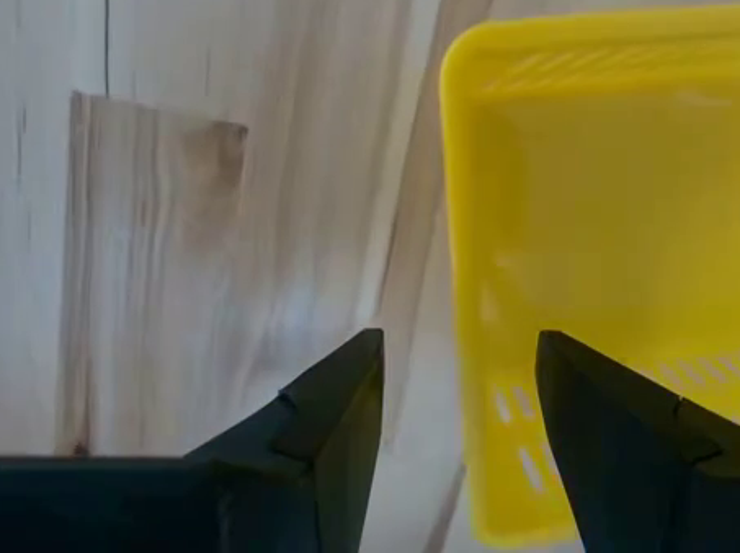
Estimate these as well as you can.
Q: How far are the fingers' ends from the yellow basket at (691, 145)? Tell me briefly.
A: The distance separating the yellow basket at (691, 145) from the fingertips is 0.102 m.
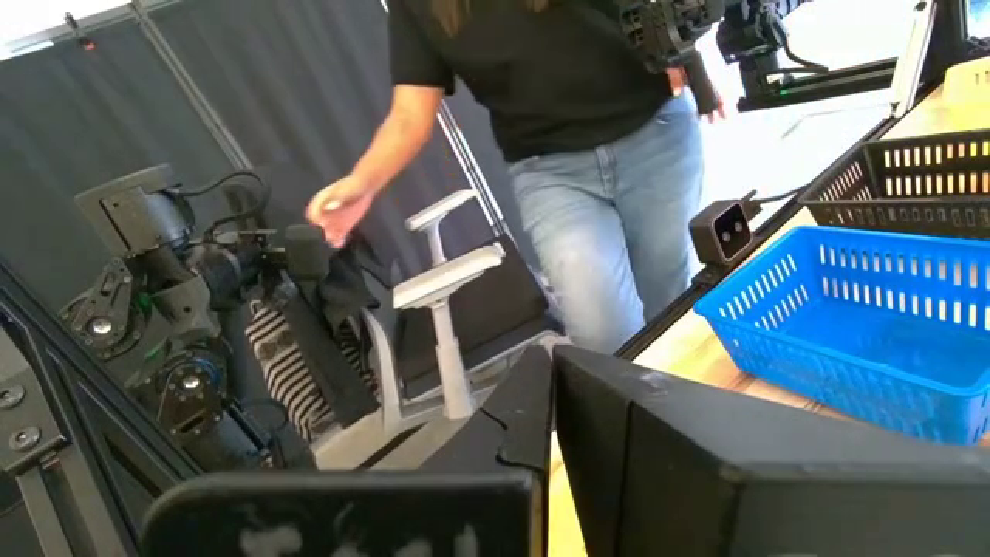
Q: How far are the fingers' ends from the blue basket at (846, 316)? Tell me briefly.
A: The distance separating the blue basket at (846, 316) from the fingertips is 0.319 m.
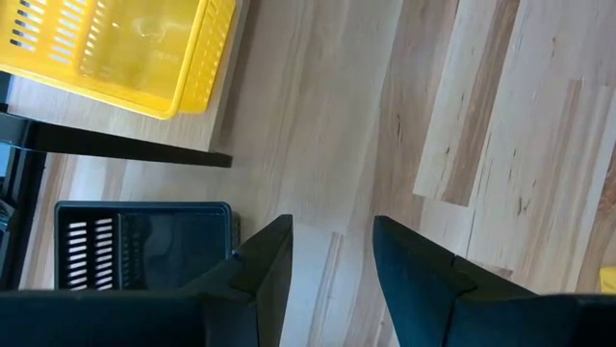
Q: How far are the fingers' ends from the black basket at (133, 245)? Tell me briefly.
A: The distance separating the black basket at (133, 245) from the fingertips is 0.270 m.
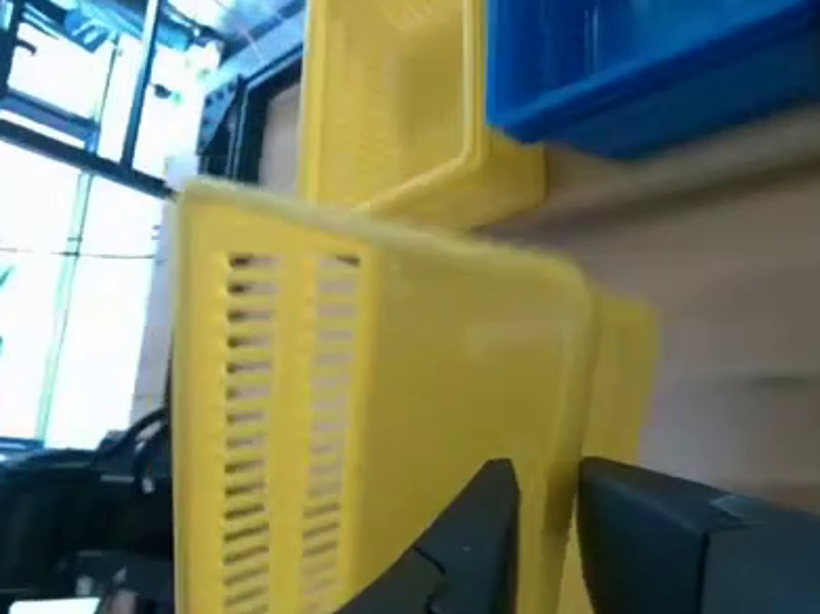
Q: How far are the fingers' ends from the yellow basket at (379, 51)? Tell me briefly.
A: The distance separating the yellow basket at (379, 51) from the fingertips is 0.389 m.
